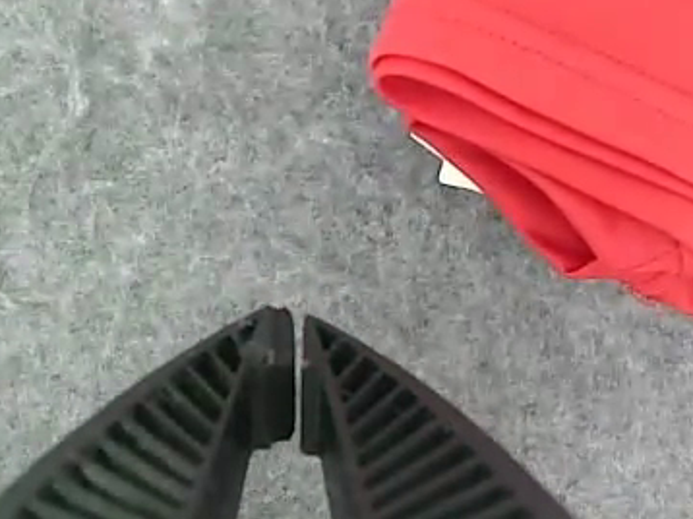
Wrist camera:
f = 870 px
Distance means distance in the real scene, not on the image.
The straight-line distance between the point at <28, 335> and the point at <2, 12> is 0.085 metres.
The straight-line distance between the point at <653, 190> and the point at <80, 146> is 0.145 metres.
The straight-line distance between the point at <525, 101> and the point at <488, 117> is 0.009 metres.
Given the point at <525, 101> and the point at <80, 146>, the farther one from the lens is the point at <80, 146>.
